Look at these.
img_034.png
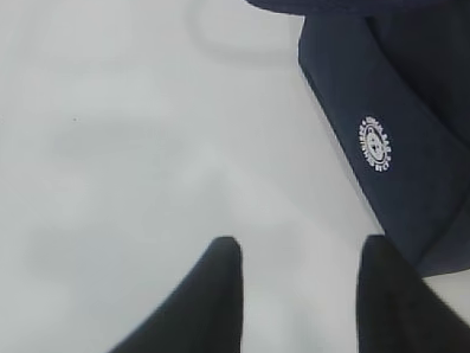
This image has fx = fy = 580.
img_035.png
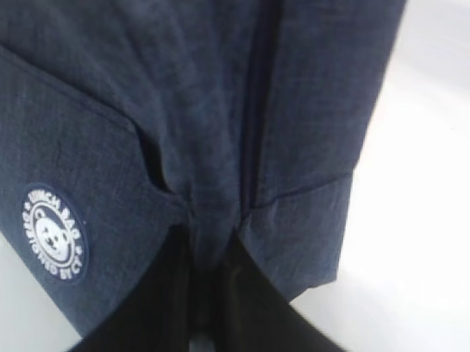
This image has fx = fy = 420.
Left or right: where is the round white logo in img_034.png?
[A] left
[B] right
B
